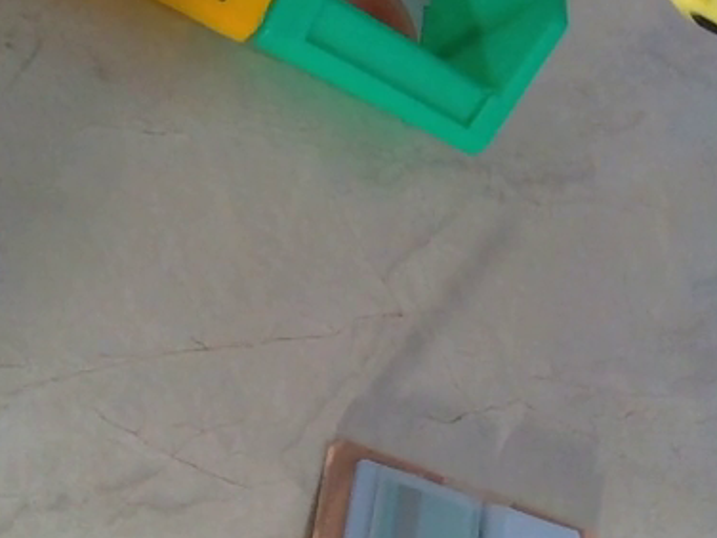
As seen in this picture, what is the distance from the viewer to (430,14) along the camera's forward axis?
38.2 cm

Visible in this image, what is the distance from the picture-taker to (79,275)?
0.795ft

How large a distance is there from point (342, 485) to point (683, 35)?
500 millimetres

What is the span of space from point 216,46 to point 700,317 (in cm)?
37.0

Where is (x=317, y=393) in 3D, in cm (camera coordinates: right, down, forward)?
(-1.6, 4.8, 28.8)

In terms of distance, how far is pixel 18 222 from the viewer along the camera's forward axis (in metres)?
0.235

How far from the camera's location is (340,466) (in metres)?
0.280

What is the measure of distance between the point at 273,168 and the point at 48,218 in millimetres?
94

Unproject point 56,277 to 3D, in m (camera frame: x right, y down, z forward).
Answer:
(-0.096, 0.003, 0.238)

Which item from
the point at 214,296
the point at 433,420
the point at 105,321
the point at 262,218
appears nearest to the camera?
the point at 105,321

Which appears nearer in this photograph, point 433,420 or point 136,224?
point 136,224

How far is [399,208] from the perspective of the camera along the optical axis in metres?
0.345

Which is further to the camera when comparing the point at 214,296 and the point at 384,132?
the point at 384,132

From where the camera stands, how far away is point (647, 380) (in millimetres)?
439

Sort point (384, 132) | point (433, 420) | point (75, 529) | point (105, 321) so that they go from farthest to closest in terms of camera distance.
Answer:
point (384, 132)
point (433, 420)
point (105, 321)
point (75, 529)

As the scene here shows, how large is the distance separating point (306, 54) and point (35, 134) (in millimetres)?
102

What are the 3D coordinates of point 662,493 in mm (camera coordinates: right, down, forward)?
(174, 128, 419)

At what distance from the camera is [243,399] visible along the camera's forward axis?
26.7cm

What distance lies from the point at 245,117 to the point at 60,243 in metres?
0.095

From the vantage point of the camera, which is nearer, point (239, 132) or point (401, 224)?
point (239, 132)

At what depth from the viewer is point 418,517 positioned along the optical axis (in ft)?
0.946

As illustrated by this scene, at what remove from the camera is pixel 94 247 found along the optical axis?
24.8cm
